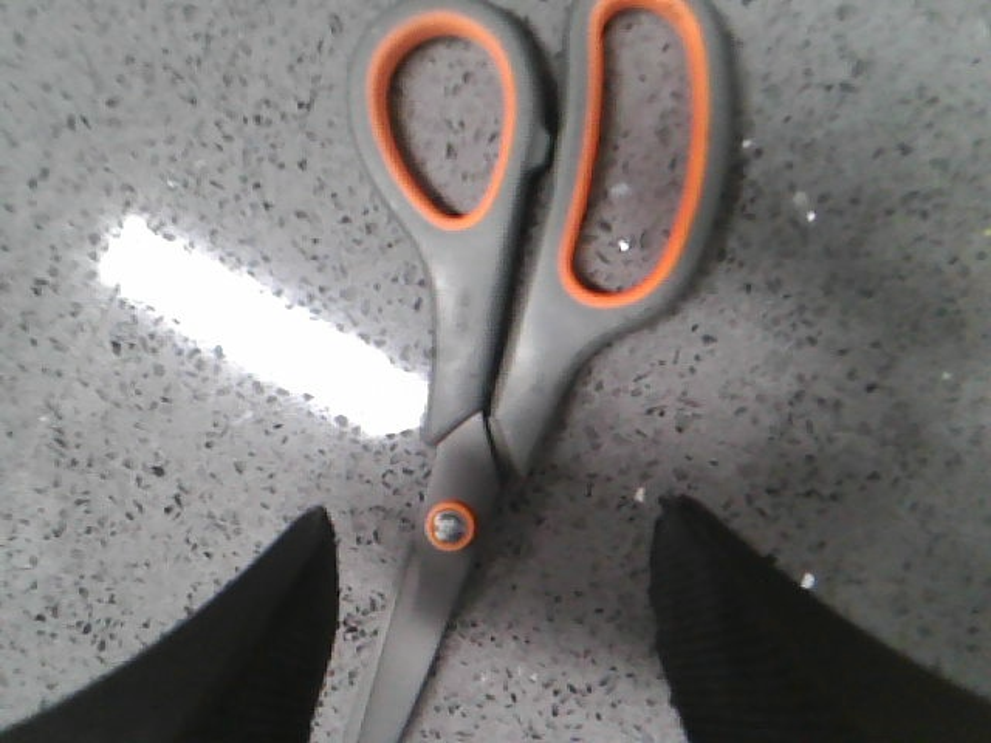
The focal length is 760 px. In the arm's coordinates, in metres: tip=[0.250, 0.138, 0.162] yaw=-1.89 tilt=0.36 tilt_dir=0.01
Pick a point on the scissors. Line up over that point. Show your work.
Scissors: pixel (504, 372)
Where the gripper would land: (530, 492)
Gap right in the picture: about -0.004 m
Gap up in the picture: about 0.027 m
Picture right, in the arm's axes = (cos(yaw), sin(yaw)) = (cos(-1.89), sin(-1.89)) = (-0.314, -0.949)
Picture up, in the arm's axes = (-sin(yaw), cos(yaw)) = (0.949, -0.314)
Move = gap right * picture right + gap up * picture up = -0.004 * (-0.314, -0.949) + 0.027 * (0.949, -0.314) = (0.027, -0.005) m
New position = tip + move = (0.250, 0.138) + (0.027, -0.005) = (0.277, 0.133) m
Distance to move = sqrt(0.027^2 + (-0.005)^2) = 0.027 m
Already lined up (within 0.02 m)? 0.027 >= 0.02, so no
